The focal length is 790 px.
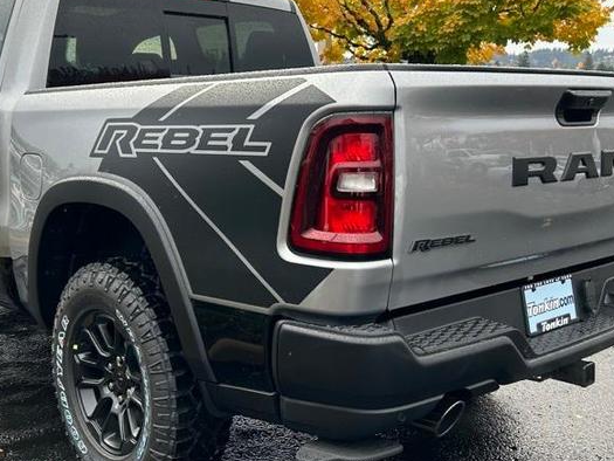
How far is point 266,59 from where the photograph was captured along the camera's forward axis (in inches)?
170

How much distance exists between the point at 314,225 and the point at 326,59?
11.9 meters

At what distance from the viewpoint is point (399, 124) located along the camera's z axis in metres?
2.18

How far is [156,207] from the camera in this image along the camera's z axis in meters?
2.59

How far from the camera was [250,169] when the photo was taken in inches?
91.0

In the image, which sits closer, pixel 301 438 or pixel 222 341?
pixel 222 341

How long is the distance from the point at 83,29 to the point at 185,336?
5.57ft

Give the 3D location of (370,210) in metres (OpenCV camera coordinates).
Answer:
(0.17, -0.06, 2.19)

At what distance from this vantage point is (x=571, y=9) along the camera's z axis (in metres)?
11.5

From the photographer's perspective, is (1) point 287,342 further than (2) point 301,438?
No

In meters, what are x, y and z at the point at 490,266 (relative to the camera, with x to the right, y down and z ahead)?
(0.58, 0.11, 2.53)

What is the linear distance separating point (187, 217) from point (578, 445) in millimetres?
2160

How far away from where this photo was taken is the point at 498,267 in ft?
8.43

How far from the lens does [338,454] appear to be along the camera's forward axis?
2332mm

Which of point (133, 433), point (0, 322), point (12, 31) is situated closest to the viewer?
point (133, 433)

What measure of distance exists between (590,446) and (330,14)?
32.1 ft

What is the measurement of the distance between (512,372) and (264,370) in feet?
2.50

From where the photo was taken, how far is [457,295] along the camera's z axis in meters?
2.46

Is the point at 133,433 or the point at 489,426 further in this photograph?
the point at 489,426

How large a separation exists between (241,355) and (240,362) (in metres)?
0.03

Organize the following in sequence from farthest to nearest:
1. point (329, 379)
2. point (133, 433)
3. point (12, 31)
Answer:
1. point (12, 31)
2. point (133, 433)
3. point (329, 379)

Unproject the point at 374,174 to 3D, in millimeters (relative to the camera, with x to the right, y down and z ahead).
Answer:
(185, -153, 2179)

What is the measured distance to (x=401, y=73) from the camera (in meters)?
2.21
